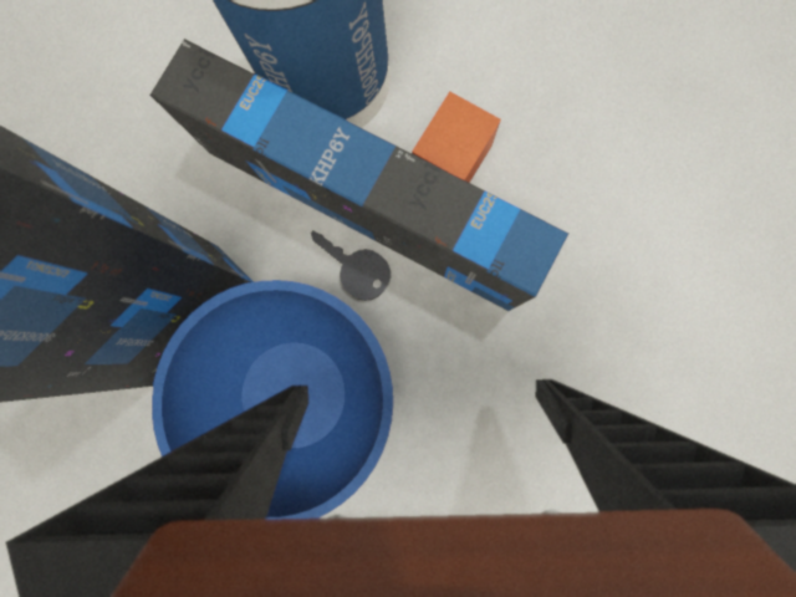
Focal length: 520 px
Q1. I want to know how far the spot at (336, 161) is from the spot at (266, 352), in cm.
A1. About 10 cm.

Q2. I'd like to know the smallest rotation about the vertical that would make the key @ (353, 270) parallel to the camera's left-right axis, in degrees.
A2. About 30 deg.

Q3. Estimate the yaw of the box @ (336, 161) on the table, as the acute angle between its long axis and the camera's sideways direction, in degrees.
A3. About 29 deg.

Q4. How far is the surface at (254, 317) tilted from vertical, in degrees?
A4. About 32 deg.

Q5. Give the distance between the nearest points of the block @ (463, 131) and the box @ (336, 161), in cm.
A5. About 1 cm.

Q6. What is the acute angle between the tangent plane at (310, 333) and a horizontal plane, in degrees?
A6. About 49 deg.

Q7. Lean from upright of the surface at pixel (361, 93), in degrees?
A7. About 0 deg.

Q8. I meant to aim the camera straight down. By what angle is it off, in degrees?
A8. About 7 deg.

